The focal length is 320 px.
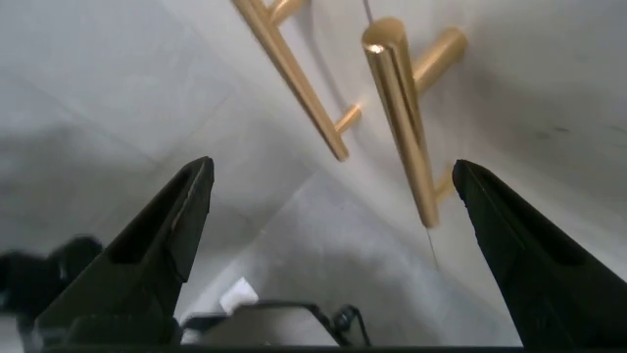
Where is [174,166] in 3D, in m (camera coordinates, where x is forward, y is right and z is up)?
(0.658, -0.283, 0.020)

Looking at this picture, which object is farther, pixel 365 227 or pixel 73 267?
pixel 365 227

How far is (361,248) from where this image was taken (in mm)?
770

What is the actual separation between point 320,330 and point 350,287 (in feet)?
0.687

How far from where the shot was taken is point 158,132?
59.9 cm

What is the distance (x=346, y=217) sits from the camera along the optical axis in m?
0.817

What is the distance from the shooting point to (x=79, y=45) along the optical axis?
1.511 ft

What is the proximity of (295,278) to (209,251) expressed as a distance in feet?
0.814

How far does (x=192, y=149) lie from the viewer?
653 mm

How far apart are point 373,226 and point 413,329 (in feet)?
0.781

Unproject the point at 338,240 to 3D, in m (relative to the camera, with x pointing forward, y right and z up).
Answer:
(0.802, 0.068, -0.163)

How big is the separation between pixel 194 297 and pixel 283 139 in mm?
563

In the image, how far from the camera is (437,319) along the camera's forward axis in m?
0.653

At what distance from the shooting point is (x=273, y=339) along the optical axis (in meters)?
0.573

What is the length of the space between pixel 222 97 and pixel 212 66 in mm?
66

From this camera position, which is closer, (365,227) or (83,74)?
(83,74)

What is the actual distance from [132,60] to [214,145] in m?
0.223

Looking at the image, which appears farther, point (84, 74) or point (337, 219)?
point (337, 219)

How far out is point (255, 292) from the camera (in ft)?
2.793

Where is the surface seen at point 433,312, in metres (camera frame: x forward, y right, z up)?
(0.661, 0.255, -0.285)

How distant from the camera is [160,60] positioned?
20.71 inches
